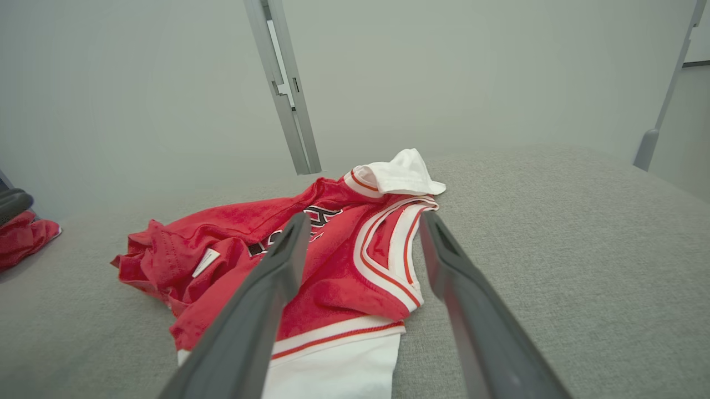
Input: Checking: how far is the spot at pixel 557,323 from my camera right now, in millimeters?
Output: 191 mm
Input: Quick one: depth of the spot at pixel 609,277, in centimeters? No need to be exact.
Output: 21 cm
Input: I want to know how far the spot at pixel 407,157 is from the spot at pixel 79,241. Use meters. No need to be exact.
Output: 0.51 m
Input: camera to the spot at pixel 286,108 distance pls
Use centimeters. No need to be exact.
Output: 72 cm
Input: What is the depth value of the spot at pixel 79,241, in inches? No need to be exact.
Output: 16 in
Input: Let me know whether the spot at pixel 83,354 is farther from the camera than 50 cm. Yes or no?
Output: No
